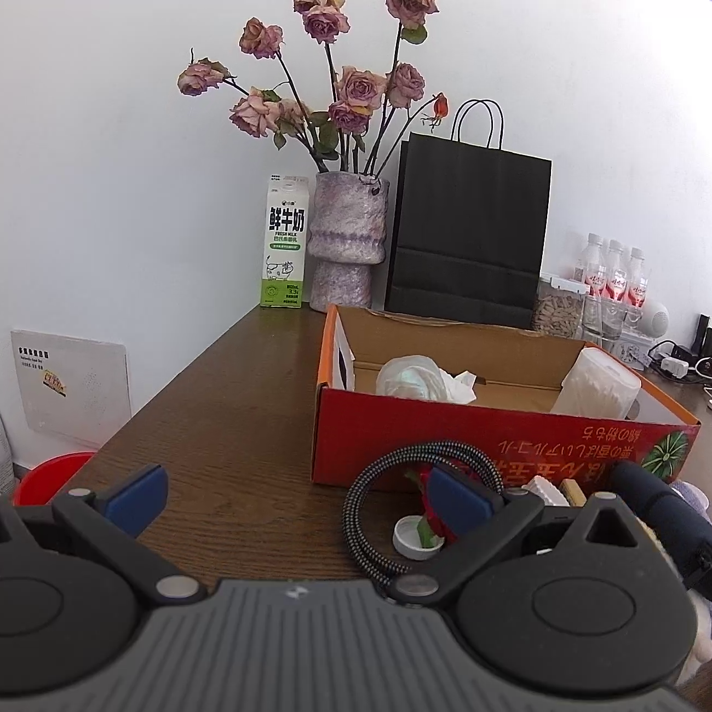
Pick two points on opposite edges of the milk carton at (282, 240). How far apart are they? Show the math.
Real span ~ 6.8 cm
Endpoints: (264, 240), (305, 242)
Span in pixels = sqrt((305 - 264)**2 + (242 - 240)**2) = 41 px
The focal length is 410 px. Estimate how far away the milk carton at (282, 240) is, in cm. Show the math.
Depth = focal length * real span / span in pixels = 410 * 6.8 / 41 = 68.0 cm
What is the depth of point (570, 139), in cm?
57.8
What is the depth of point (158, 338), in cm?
88.4
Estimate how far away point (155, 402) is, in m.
0.352
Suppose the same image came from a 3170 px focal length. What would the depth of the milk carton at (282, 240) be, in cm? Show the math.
Depth = focal length * real span / span in pixels = 3170 * 6.8 / 41 = 525.8 cm
